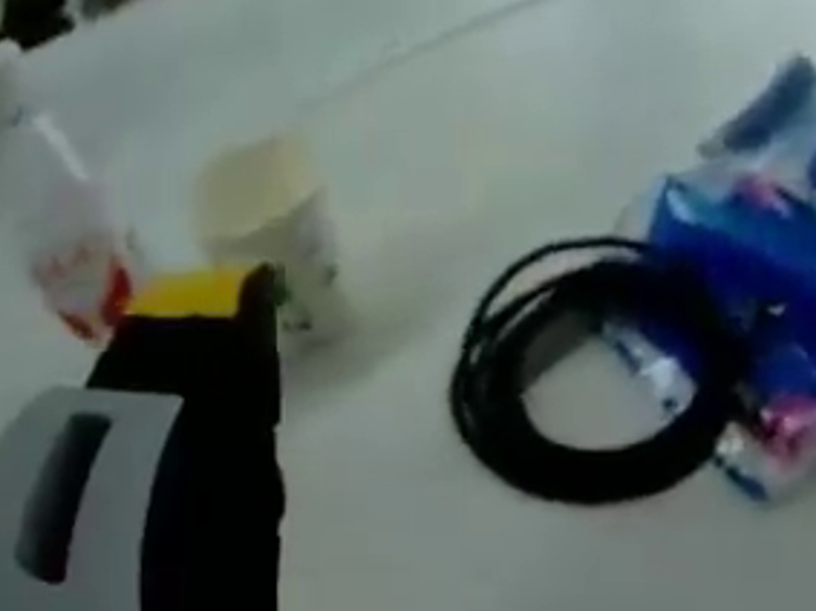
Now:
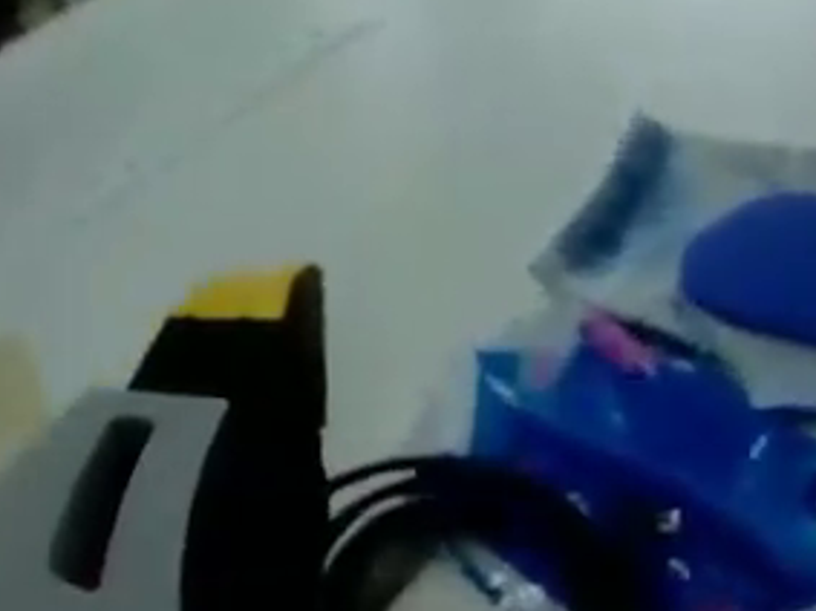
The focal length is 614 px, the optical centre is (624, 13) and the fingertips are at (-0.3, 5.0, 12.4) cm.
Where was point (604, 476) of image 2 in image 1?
[740, 273]
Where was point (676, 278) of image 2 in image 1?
[807, 167]
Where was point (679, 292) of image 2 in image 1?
[808, 177]
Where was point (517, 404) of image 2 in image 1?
[685, 217]
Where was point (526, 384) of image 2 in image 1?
[693, 204]
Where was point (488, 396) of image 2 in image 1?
[665, 208]
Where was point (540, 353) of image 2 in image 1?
[703, 191]
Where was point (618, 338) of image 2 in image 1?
[763, 189]
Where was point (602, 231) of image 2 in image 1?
[756, 128]
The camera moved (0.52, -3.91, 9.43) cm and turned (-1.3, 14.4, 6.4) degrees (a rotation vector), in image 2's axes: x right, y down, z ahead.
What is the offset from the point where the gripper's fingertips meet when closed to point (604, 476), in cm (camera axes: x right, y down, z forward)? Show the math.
Same point in image 1: (740, 273)
Lens distortion: too large to triangulate
Depth ≈ 13.6 cm
Right of the camera ≈ -0.6 cm
Down from the camera ≈ 13.0 cm
From the fingertips = (right, down, depth) - fingertips = (-0.6, 13.0, 13.6) - (-0.3, 5.0, 12.4) = (-0.3, 8.0, 1.2) cm
Would closing now pinch that exact spot? no
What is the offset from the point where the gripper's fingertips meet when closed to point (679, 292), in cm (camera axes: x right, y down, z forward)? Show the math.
Same point in image 1: (808, 177)
Lens distortion: too large to triangulate
Depth ≈ 22.3 cm
Right of the camera ≈ 2.2 cm
Down from the camera ≈ 11.0 cm
From the fingertips = (right, down, depth) - fingertips = (2.2, 11.0, 22.3) - (-0.3, 5.0, 12.4) = (2.5, 6.0, 9.9) cm
Would closing now pinch that exact spot? no
